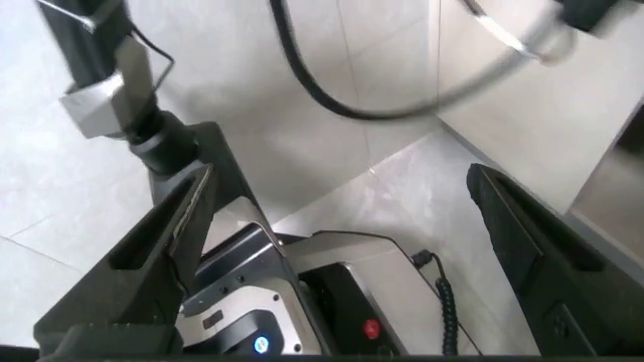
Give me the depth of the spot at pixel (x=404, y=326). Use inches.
21.2 inches
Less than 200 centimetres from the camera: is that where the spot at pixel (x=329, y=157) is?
Yes
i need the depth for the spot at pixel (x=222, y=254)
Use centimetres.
38.3 centimetres
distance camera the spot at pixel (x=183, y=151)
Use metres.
0.473 metres
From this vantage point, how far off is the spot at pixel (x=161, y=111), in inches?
18.1 inches
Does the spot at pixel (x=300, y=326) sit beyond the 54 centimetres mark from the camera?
No
